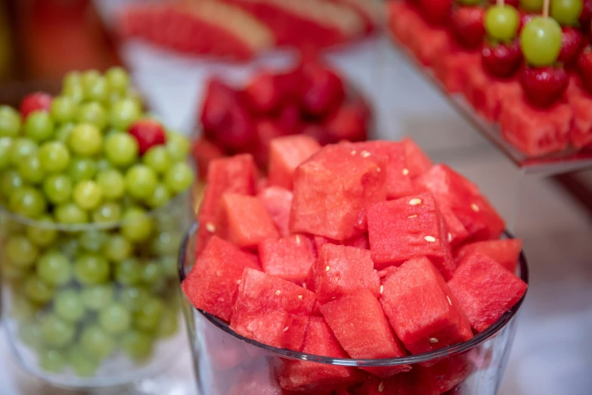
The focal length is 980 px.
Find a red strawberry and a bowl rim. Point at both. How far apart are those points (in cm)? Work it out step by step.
Red strawberry: at (543, 84), depth ≈ 52.9 cm
Bowl rim: at (374, 361), depth ≈ 42.2 cm
Gap across the image ≈ 16.6 cm
Depth gap = 52.9 − 42.2 = 10.7 cm
Distance = √(gap across the image² + depth gap²) = √(16.6² + 10.7²) = 19.7 cm
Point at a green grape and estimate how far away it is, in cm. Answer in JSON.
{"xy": [97, 343], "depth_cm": 58.4}
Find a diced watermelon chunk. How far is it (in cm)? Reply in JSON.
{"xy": [423, 308], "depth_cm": 43.8}
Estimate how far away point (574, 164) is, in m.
0.538
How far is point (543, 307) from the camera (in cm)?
63.6
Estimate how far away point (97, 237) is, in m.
0.572
